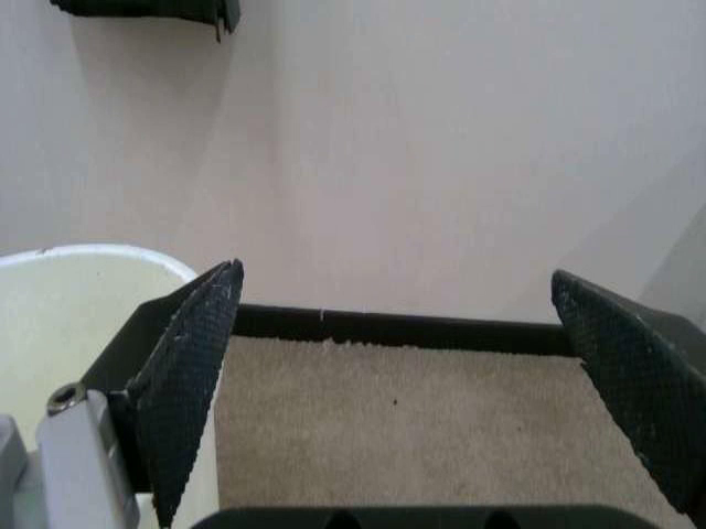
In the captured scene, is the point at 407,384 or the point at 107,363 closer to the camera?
the point at 107,363

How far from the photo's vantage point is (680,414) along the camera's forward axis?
0.078 meters

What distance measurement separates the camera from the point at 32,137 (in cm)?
54.4

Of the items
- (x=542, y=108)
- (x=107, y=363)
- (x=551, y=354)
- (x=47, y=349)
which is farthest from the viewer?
(x=551, y=354)

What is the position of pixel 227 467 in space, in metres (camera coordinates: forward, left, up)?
(0.478, 0.163, -0.203)

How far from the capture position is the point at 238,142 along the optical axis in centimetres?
54.2

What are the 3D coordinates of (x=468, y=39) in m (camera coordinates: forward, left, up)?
(0.483, -0.163, 0.232)

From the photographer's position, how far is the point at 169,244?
0.608 metres

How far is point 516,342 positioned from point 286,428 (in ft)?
1.414

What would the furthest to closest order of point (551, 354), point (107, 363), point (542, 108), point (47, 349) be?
point (551, 354) > point (542, 108) > point (47, 349) > point (107, 363)

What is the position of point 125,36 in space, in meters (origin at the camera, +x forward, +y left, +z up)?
(0.491, 0.310, 0.239)

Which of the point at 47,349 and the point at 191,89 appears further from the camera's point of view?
the point at 191,89

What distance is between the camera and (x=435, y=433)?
1.770 feet

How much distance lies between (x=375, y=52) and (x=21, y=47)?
496 mm

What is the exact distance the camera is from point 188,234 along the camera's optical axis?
60.0 centimetres

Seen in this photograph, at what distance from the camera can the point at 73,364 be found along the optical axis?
324mm

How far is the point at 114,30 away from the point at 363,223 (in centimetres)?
40.9

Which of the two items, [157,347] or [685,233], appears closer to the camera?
[157,347]

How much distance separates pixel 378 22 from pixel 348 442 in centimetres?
44.0

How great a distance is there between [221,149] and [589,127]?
0.552 m

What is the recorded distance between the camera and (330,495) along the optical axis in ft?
1.508

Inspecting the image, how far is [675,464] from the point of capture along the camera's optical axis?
0.079 meters

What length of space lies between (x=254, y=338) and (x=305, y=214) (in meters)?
0.205
